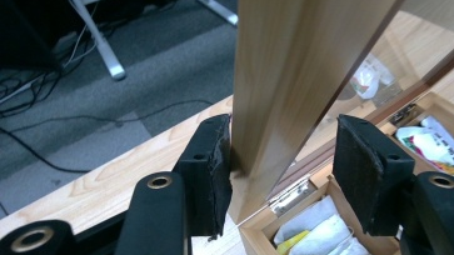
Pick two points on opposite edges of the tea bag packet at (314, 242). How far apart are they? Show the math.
True size ≈ 2.0 cm
Opposite edges: (308, 235), (324, 254)
Apparent size = √((324 - 308)² + (254 - 235)²) = 25 px
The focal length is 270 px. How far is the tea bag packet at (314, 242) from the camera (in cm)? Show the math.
Distance = focal length · true size / apparent size = 270 · 2.0 / 25 = 21.6 cm
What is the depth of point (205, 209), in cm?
8.3
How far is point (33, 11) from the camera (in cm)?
144.1
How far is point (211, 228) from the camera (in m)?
0.085
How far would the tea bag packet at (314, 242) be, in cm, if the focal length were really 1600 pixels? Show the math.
Distance = focal length · true size / apparent size = 1600 · 2.0 / 25 = 128.0 cm
